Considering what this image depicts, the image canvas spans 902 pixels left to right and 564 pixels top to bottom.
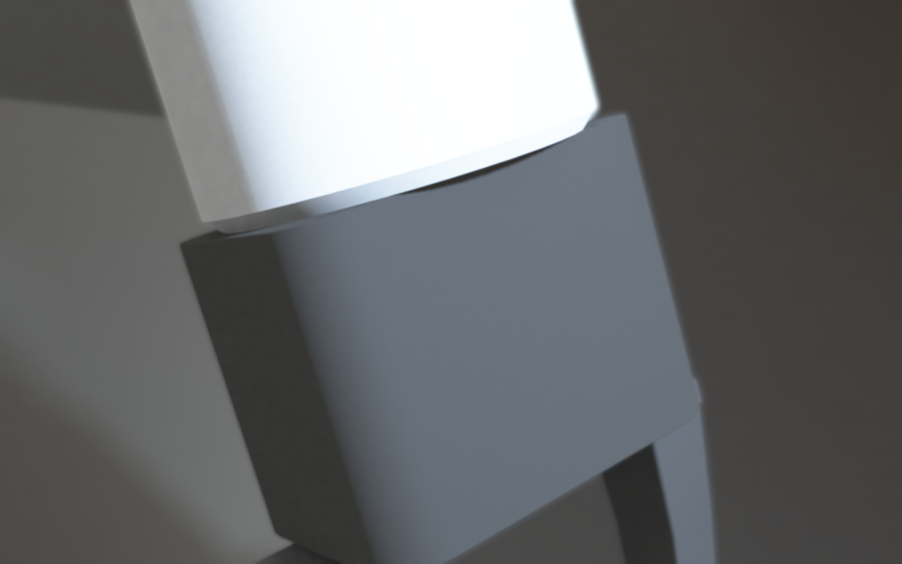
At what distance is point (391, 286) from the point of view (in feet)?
0.54

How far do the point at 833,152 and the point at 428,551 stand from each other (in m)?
2.64

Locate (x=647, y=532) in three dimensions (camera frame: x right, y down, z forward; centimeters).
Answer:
(4.2, 5.4, 23.1)

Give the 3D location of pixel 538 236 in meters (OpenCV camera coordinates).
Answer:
(0.015, -0.008, 0.182)

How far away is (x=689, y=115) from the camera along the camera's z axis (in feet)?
9.15

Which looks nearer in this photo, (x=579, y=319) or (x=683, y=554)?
(x=579, y=319)

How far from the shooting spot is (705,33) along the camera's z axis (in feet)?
10.67

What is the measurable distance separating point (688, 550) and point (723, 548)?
1451 mm

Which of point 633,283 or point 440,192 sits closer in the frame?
point 440,192

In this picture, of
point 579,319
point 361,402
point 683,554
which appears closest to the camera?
point 361,402

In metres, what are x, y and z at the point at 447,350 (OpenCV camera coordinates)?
(-0.001, 0.011, 0.171)

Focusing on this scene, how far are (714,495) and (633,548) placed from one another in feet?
4.98

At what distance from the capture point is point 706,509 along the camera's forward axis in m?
0.23

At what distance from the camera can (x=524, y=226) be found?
18.0 cm

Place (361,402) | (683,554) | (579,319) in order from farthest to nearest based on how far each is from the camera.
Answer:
(683,554)
(579,319)
(361,402)

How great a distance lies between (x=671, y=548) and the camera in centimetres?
22.6

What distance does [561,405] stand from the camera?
184mm

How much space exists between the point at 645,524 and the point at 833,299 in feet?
6.59

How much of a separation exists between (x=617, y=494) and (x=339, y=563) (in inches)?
3.01

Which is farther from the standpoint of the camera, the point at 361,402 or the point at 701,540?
the point at 701,540

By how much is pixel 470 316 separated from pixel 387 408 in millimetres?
21

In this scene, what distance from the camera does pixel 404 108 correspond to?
0.527ft

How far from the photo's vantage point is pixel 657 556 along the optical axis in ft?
0.75
